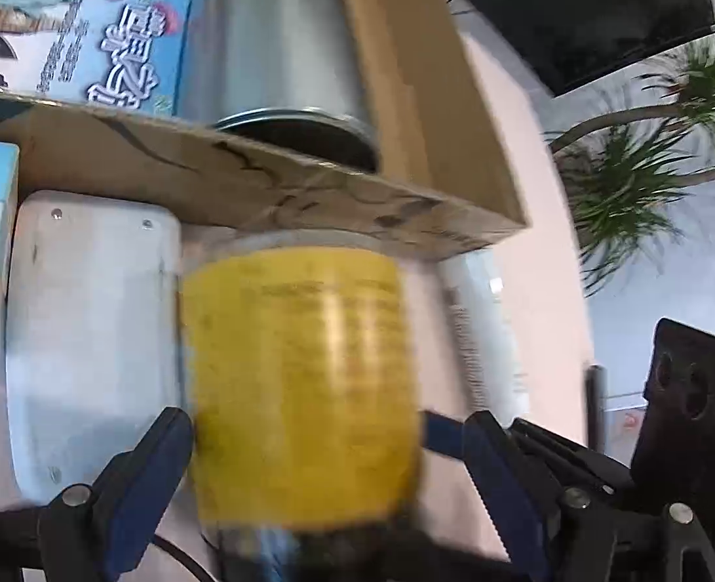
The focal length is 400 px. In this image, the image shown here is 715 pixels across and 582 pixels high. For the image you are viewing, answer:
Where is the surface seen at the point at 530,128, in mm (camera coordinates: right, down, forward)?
(301, -275, 605)

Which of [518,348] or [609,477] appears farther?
[518,348]

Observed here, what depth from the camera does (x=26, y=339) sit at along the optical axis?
0.087 metres

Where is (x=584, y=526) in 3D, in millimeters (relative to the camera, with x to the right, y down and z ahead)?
(44, 44, 57)

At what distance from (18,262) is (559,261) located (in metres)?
0.558

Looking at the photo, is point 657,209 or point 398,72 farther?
point 657,209

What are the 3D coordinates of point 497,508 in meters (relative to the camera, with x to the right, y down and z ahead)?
(0.033, 0.049, 0.078)

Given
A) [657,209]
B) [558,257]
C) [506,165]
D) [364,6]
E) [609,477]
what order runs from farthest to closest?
1. [657,209]
2. [558,257]
3. [364,6]
4. [506,165]
5. [609,477]

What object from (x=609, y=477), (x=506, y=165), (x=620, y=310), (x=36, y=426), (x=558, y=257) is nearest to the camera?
(x=36, y=426)

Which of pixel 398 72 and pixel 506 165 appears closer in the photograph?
pixel 506 165

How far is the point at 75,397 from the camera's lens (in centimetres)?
9.5

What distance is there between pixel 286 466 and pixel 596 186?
4.577ft

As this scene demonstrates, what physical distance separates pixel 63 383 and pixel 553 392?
425 millimetres

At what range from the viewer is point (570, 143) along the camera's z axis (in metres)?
1.282

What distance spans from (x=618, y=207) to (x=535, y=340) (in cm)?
106.6

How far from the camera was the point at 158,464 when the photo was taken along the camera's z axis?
0.078 meters

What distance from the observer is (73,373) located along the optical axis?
0.315ft

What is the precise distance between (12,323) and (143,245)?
0.052 metres

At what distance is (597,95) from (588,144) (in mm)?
193

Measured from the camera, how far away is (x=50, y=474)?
0.271 ft

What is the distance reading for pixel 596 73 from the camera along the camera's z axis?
92.6cm

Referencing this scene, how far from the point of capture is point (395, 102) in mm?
298

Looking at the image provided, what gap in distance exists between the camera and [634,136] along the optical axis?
3.587ft
